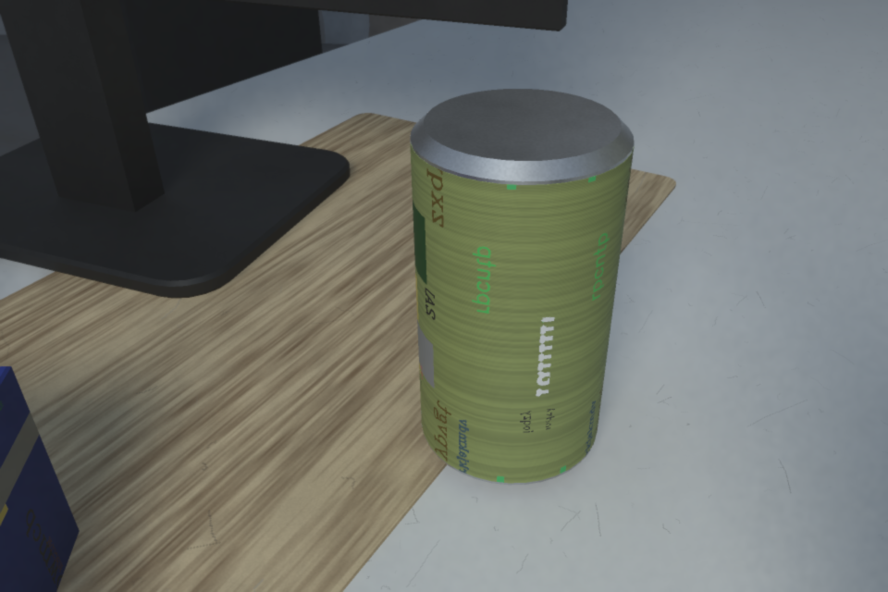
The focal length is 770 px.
Operator: Estimate the camera's range to the can at (516, 277).
Robot: 219 mm
Operator: Estimate the camera's range to pixel (500, 283).
Robot: 221 mm
Operator: Estimate the camera's range to pixel (241, 461).
Robot: 283 mm
